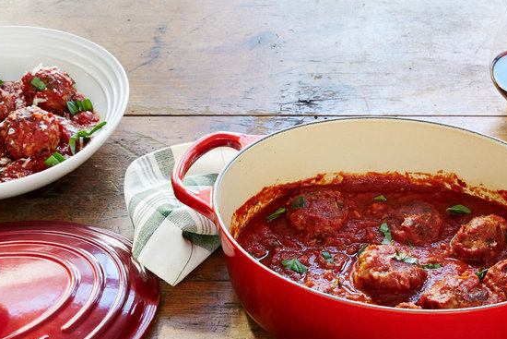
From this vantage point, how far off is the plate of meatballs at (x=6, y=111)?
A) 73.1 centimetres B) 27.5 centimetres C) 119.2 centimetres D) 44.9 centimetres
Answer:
C)
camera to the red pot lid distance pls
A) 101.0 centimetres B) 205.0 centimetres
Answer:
A)
